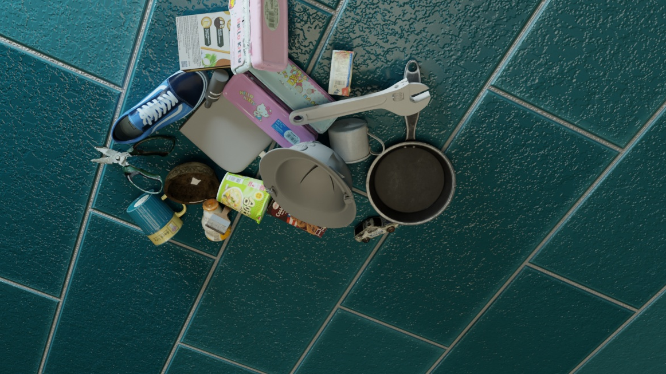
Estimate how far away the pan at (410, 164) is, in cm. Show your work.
Edge pixels: (418, 65), (369, 203)
Actual size across the line of sight ≈ 30.5 cm
Apparent size = sqrt((418 - 369)^2 + (203 - 65)^2) = 146 px
Focal length ≈ 530 px
Depth = focal length * actual size / apparent size = 530 * 30.5 / 146 = 110.7 cm
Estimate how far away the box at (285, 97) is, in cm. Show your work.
Edge pixels: (241, 73), (315, 139)
Actual size across the line of sight ≈ 19.9 cm
Apparent size = sqrt((315 - 241)^2 + (139 - 73)^2) = 99 px
Depth = focal length * actual size / apparent size = 530 * 19.9 / 99 = 106.5 cm
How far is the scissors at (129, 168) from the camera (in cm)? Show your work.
Edge pixels: (94, 147), (174, 147)
Actual size across the line of sight ≈ 17.4 cm
Apparent size = 174 - 94 = 80 px
Depth = focal length * actual size / apparent size = 530 * 17.4 / 80 = 115.3 cm
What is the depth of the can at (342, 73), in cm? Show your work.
Edge pixels: (343, 50), (338, 95)
Actual size across the line of sight ≈ 8.8 cm
Apparent size = sqrt((343 - 338)^2 + (95 - 50)^2) = 45 px
Depth = focal length * actual size / apparent size = 530 * 8.8 / 45 = 103.6 cm
